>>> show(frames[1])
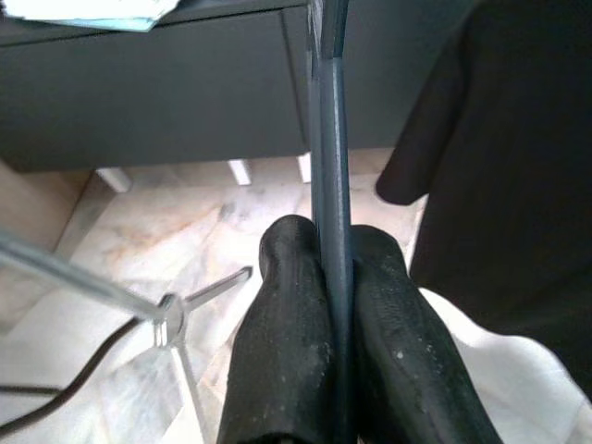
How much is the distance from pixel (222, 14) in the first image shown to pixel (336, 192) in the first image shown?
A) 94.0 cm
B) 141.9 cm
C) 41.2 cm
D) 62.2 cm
D
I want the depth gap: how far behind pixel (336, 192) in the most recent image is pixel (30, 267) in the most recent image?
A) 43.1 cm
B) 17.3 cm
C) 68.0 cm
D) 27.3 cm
D
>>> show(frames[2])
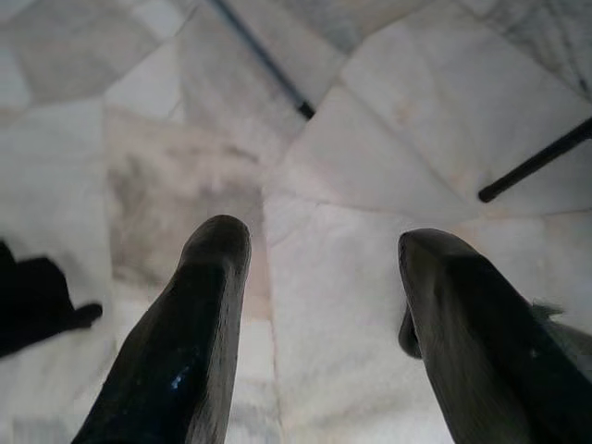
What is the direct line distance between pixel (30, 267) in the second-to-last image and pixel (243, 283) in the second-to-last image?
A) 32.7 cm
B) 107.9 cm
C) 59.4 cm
C
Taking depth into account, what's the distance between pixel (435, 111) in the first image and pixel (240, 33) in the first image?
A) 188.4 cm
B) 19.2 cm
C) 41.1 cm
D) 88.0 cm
C
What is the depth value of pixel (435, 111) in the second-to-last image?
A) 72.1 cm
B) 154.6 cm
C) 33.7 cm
C
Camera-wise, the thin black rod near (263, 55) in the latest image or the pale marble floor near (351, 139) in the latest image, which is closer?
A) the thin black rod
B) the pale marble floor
A
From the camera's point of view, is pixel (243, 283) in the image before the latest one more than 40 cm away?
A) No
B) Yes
B
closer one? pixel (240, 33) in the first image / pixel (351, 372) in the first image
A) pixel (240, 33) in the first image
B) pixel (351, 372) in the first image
B
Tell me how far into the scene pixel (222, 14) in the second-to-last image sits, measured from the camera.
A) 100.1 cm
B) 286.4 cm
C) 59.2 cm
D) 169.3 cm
C
